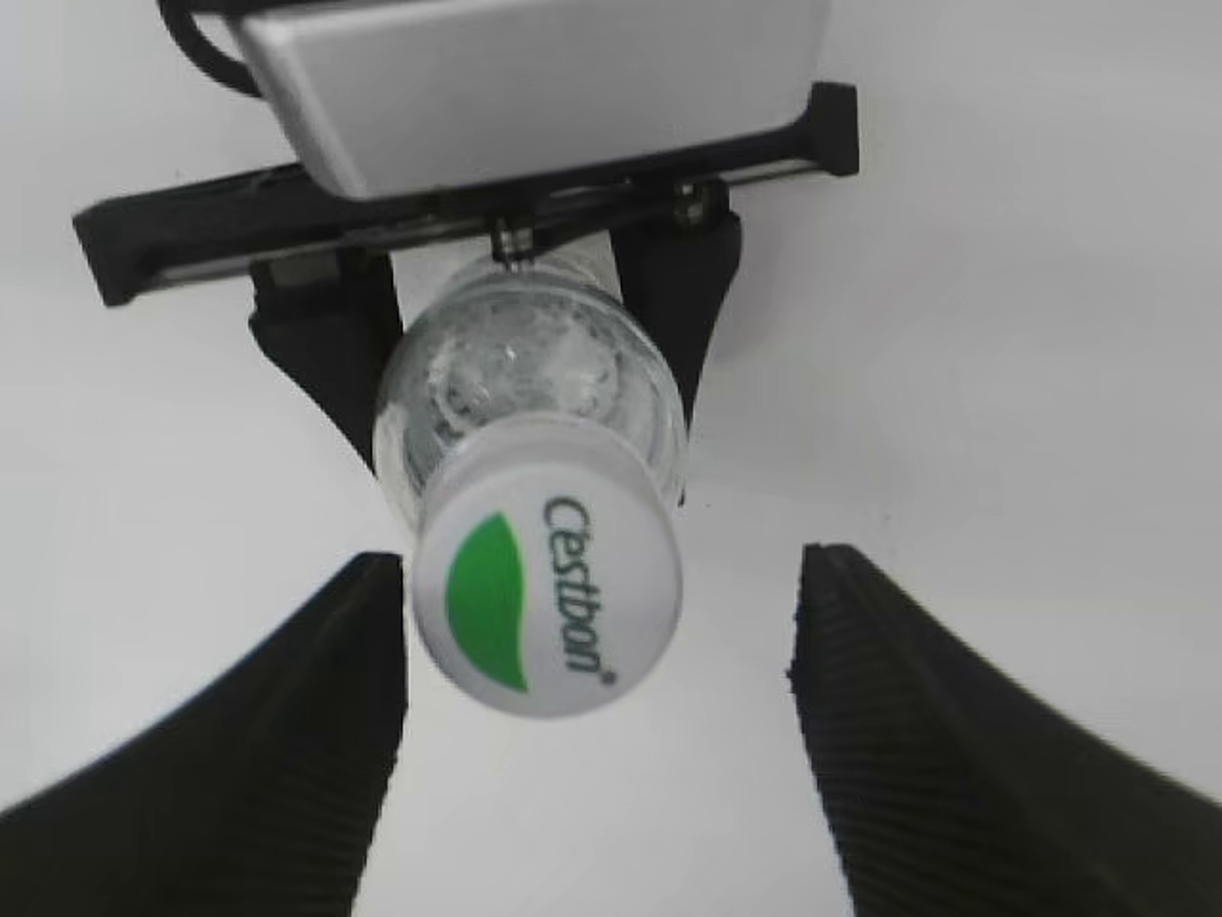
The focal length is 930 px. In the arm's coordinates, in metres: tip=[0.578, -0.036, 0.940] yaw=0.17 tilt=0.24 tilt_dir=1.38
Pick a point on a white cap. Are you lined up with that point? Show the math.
White cap: pixel (545, 587)
Where the gripper would land: (606, 619)
Gap right in the image ≈ -0.009 m
Gap up in the image ≈ 0.010 m
Image right, in the arm's axes = (cos(yaw), sin(yaw)) = (cos(0.17), sin(0.17)) = (0.986, 0.169)
Image up, in the arm's axes = (-sin(yaw), cos(yaw)) = (-0.169, 0.986)
Move = gap right × image right + gap up × image up = -0.009 × (0.986, 0.169) + 0.010 × (-0.169, 0.986) = (-0.011, 0.008) m
New position = tip + move = (0.578, -0.036) + (-0.011, 0.008) = (0.567, -0.028) m
Length of the move = √((-0.011)² + 0.008²) = 0.014 m
Lined up (within 0.02 m)? 0.014 < 0.02, so yes
